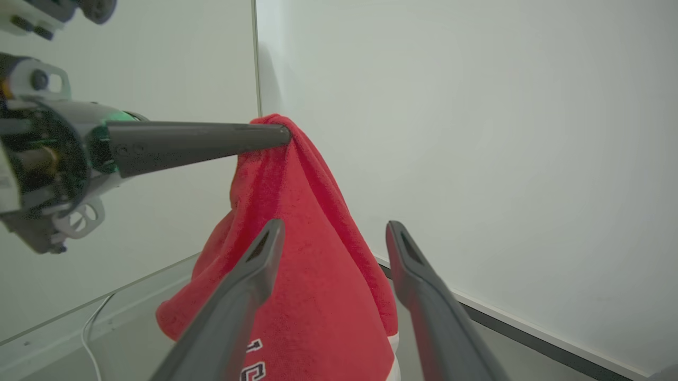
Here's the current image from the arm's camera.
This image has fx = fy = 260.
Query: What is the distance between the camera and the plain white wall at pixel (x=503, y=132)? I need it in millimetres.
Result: ~561 millimeters
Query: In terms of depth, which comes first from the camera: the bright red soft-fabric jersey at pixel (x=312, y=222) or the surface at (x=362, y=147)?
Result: The bright red soft-fabric jersey at pixel (x=312, y=222)
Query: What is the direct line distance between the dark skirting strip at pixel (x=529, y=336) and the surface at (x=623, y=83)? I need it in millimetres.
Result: ~591 millimeters
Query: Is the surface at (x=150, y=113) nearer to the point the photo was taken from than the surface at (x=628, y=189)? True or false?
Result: False
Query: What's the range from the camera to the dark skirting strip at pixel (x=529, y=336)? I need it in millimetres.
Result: ~651 millimeters
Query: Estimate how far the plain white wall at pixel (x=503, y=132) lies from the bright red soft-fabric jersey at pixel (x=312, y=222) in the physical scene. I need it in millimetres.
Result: ~591 millimeters
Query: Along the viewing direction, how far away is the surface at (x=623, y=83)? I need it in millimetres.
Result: ~415 millimeters
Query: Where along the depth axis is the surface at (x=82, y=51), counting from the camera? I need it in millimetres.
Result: ~500 millimeters
